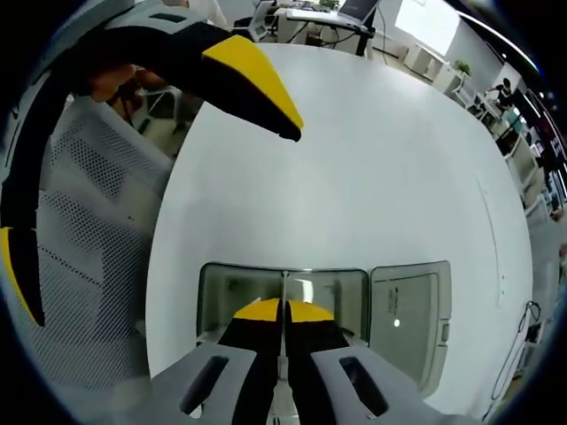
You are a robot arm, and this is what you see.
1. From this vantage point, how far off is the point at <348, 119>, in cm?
Around 25.1cm
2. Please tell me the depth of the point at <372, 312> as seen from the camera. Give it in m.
Around 0.123m
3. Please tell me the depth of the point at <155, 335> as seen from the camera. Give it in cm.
Around 12.7cm
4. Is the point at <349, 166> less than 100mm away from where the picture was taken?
No
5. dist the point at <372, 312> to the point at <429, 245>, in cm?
Around 13.1cm
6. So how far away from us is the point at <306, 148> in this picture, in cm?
Around 21.9cm
